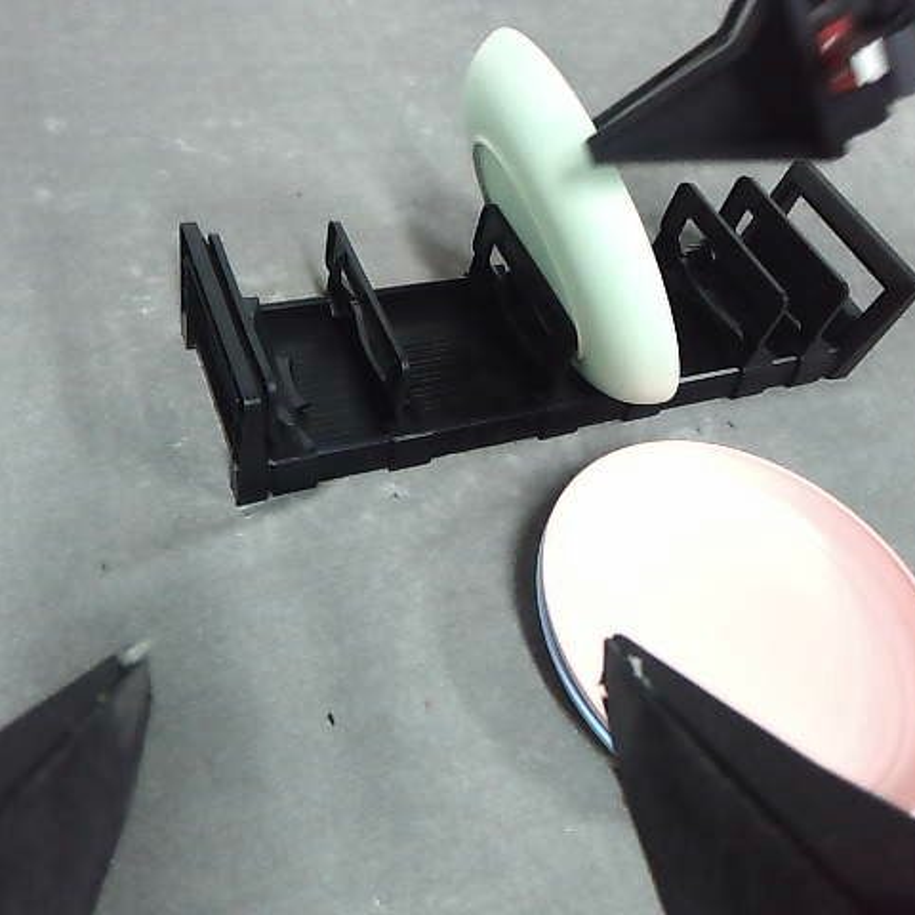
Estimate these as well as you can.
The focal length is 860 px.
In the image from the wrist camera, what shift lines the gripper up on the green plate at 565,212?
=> Depth aside, aligning with the green plate at 565,212 needs a move of 7.4 cm right and 4.2 cm up.
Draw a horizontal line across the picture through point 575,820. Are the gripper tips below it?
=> No.
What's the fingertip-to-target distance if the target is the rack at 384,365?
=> Distance from the fingertips to the rack at 384,365: 30.8 cm.
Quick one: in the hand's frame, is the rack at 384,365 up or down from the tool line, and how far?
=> The gripper's vertical error to the rack at 384,365, expressed in its own frame, is 3.4 cm down.
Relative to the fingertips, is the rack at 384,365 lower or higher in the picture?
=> In the picture, the rack at 384,365 appears higher than the fingertips.
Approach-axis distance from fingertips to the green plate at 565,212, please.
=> The remaining forward travel before the fingers are even with the green plate at 565,212 is 25.8 cm.
